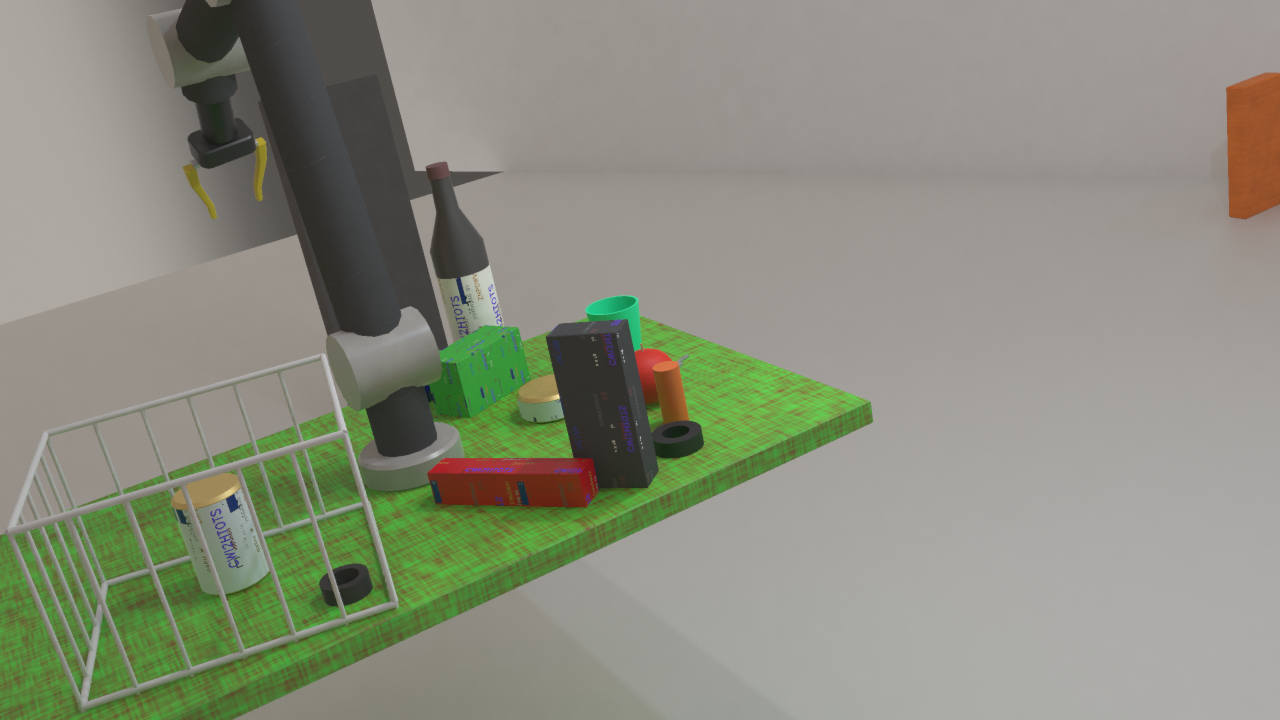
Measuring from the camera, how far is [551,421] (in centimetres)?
156.0

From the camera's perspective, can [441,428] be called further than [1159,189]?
No

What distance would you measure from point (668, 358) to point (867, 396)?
59.92 inches

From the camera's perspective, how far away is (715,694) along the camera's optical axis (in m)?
2.018

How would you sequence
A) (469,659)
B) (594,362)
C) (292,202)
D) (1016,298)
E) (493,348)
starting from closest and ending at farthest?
(594,362)
(493,348)
(469,659)
(292,202)
(1016,298)

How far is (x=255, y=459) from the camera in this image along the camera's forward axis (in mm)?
1122

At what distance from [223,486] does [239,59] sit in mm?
622

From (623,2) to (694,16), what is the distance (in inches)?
15.51

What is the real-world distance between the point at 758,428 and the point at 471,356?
412 millimetres

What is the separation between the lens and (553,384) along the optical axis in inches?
62.56

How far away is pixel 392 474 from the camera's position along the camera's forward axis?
1447 millimetres

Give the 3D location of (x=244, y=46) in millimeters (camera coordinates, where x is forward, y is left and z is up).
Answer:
(1368, 433, 344)

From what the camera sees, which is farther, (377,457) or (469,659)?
(469,659)

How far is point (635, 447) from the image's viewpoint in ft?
4.363

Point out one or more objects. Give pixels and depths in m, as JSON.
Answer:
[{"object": "box", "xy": [604, 401], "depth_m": 1.319}]

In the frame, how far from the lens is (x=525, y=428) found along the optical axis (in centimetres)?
156.4

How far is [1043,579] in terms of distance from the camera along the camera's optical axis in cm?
214.1

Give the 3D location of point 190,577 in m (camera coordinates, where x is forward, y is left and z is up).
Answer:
(1.355, 0.488, -0.236)
